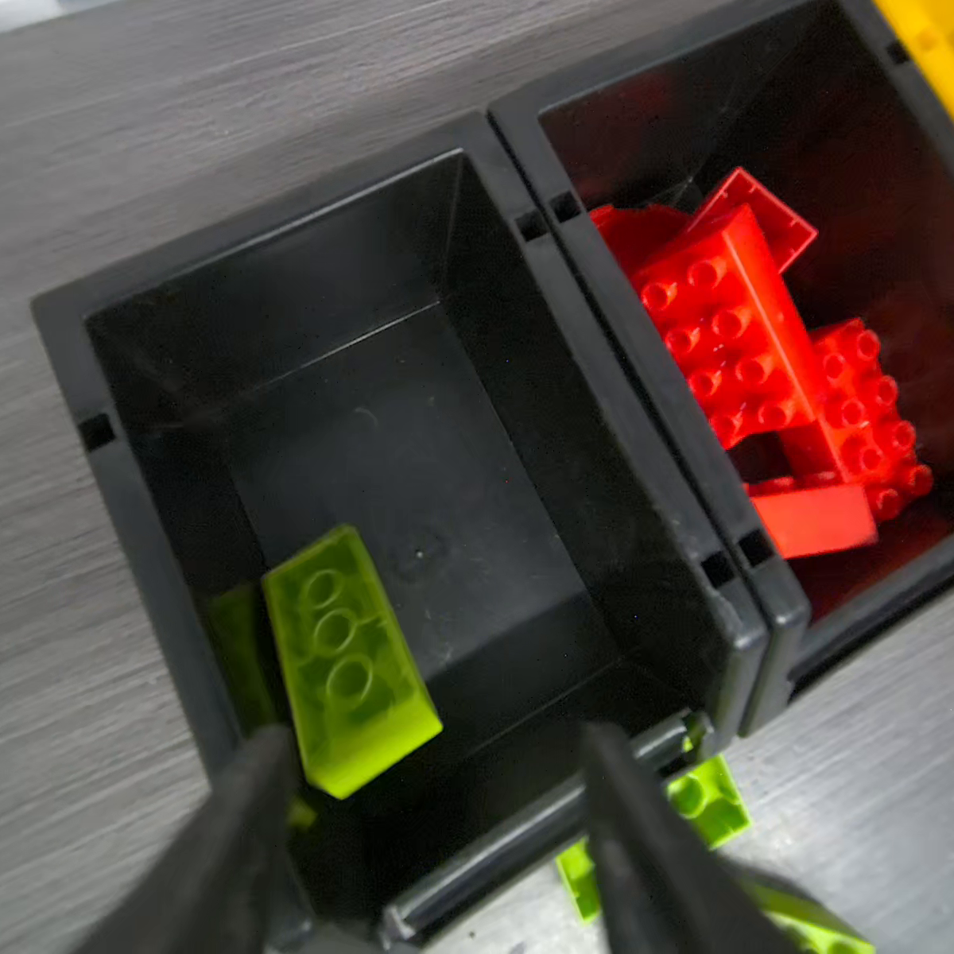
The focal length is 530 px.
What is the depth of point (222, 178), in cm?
22.2
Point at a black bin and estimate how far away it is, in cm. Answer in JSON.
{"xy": [356, 359], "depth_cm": 20.6}
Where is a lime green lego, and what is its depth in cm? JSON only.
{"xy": [700, 793], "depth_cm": 17.3}
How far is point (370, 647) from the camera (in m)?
0.131
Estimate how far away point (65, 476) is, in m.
0.197
